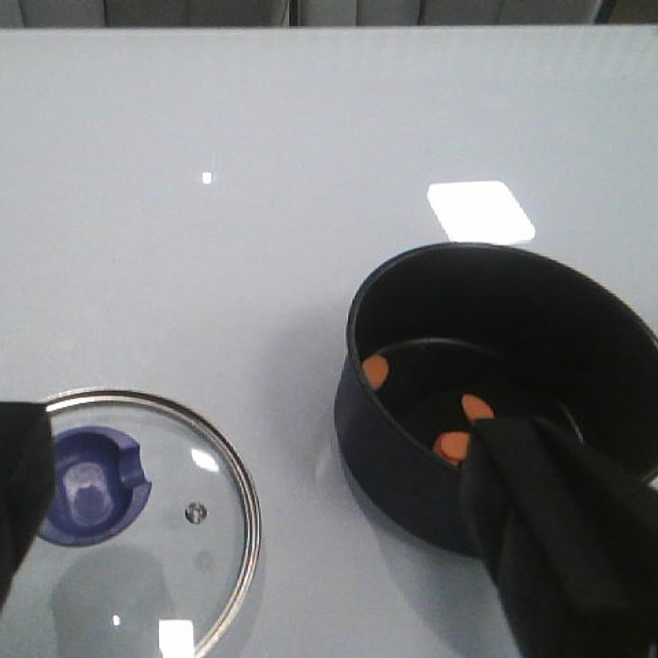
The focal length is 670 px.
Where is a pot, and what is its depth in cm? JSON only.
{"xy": [405, 468], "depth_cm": 32.8}
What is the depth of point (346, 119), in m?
0.664
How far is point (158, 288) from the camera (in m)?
0.485
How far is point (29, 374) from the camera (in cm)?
42.3
